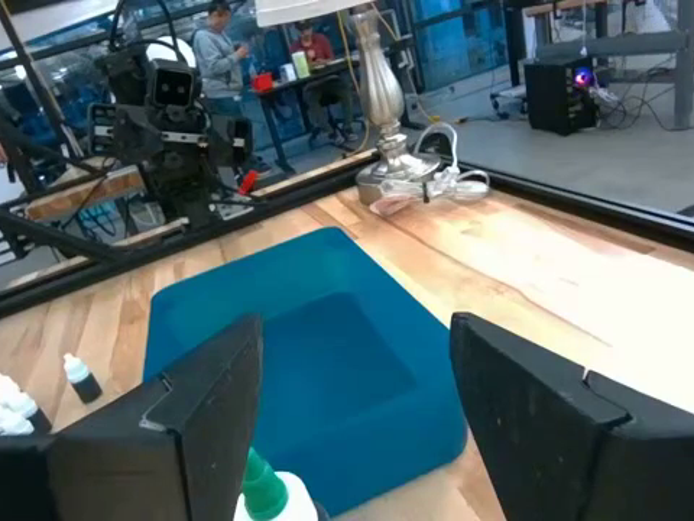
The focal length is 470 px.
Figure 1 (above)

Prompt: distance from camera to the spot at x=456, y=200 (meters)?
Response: 0.605m

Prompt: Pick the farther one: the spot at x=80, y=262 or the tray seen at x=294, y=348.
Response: The spot at x=80, y=262

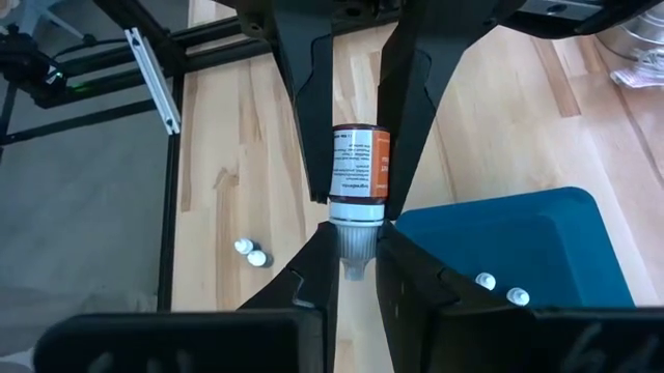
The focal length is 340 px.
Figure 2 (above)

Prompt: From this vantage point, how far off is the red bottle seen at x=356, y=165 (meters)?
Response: 0.098m

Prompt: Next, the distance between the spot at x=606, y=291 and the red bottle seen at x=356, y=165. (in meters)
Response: 0.350m

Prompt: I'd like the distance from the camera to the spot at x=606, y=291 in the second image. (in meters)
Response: 0.315m

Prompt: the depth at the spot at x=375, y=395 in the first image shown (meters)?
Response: 0.326m

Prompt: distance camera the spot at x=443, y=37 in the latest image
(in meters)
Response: 0.095m

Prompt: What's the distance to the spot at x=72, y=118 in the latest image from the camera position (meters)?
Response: 1.724m

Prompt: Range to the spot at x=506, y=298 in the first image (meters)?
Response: 0.394m

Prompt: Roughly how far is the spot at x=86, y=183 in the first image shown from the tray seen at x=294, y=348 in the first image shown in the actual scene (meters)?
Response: 1.532m

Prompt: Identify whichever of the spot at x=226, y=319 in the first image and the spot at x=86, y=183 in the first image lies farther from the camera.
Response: The spot at x=86, y=183 in the first image

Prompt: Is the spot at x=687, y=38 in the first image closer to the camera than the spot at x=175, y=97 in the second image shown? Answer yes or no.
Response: No

